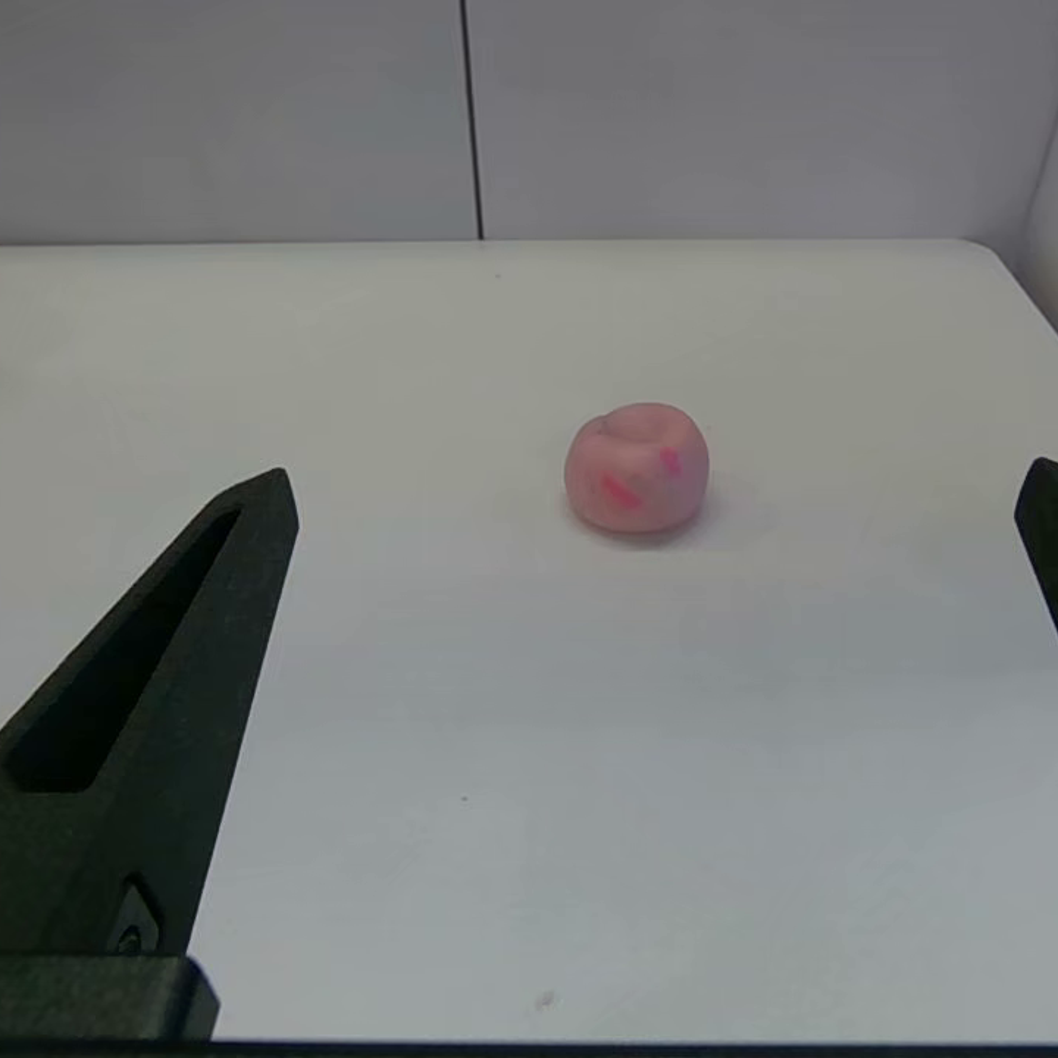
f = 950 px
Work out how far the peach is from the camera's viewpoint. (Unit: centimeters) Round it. Roughly 39 centimeters
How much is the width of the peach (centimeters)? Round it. Roughly 6 centimeters
